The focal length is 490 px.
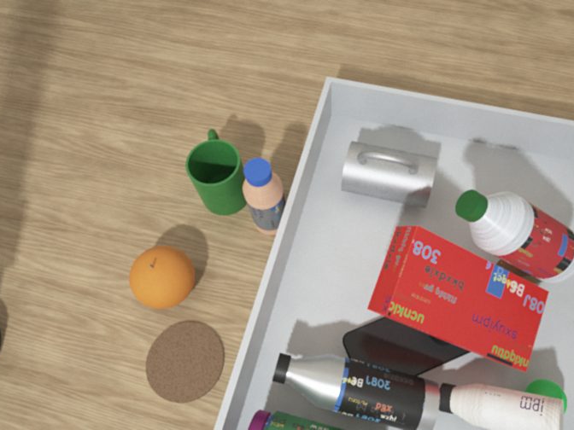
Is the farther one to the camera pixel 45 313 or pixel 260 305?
pixel 45 313

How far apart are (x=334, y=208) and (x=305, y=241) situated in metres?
0.060

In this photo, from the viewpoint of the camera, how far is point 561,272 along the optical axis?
0.497 m

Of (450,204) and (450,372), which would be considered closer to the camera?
(450,372)

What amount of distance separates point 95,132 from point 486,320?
23.54 inches

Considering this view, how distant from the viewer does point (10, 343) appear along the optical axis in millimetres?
618

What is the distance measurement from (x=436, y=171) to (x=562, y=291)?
21.9cm

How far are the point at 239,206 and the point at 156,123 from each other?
0.200m

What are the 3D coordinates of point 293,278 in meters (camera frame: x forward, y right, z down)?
(0.616, 0.008, 0.080)

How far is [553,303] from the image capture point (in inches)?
22.44

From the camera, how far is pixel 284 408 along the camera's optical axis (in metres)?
0.551

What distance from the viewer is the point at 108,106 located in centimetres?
76.6

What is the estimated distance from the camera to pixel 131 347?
0.601 meters

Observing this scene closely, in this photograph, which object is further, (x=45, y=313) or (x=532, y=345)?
(x=45, y=313)

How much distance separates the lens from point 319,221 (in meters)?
0.646

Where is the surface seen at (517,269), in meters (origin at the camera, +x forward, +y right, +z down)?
(0.552, 0.268, 0.063)

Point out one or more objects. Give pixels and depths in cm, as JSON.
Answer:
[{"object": "mug", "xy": [215, 169], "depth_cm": 67.6}, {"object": "bottle", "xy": [362, 390], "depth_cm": 48.9}, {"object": "coaster", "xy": [184, 363], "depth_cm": 58.3}]

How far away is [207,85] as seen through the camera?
0.767 m
